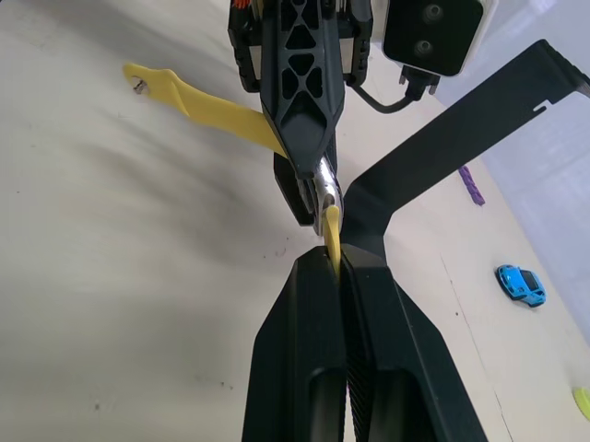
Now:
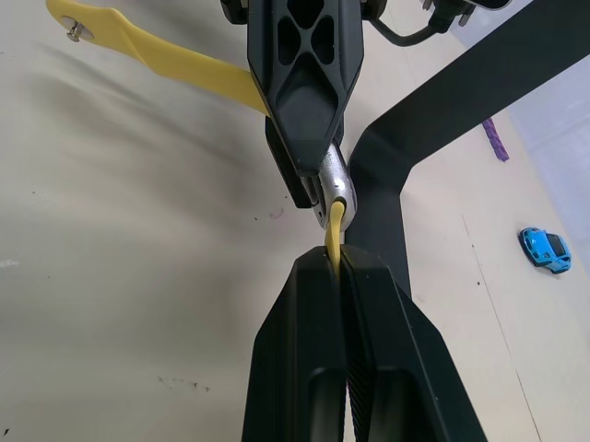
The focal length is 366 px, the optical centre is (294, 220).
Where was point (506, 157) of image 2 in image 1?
[482, 202]
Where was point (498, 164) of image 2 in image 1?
[474, 208]
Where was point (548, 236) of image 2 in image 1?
[521, 272]
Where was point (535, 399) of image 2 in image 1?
[512, 418]
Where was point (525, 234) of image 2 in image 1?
[500, 271]
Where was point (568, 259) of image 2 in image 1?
[542, 293]
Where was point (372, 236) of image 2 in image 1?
hidden
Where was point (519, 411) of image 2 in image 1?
[497, 427]
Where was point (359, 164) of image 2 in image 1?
[348, 211]
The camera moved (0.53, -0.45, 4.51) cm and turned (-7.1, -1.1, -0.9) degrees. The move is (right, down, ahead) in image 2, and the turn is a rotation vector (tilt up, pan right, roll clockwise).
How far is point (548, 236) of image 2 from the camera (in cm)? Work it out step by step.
Match in image 1: (521, 272)
Lens distortion: small
Corrected for the turn = (521, 272) rotated by (7.1, 1.1, 0.9) degrees = (528, 230)
Disparity in x = 528 - 548 = -20 px
Pixels from centre = 528 - 294 = 234 px
Depth = (focal length * move right - pixels from centre * move ahead) / disparity = (366 * 0.53 - 234 * 4.51) / (-20) = (193.98 - 1055.34) / (-20) = -861.36 / (-20) = 43.1 cm
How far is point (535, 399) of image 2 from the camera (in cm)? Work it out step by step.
Match in image 1: (512, 418)
Lens distortion: small
Corrected for the turn = (512, 418) rotated by (7.1, 1.1, 0.9) degrees = (506, 368)
Disparity in y = 368 - 399 = -31 px
Pixels from centre = 368 - 220 = 148 px
Depth = (focal length * move down - pixels from centre * move ahead) / disparity = (366 * (-0.45) - 148 * 4.51) / (-31) = (-164.7 - 667.48) / (-31) = -832.18 / (-31) = 26.8 cm
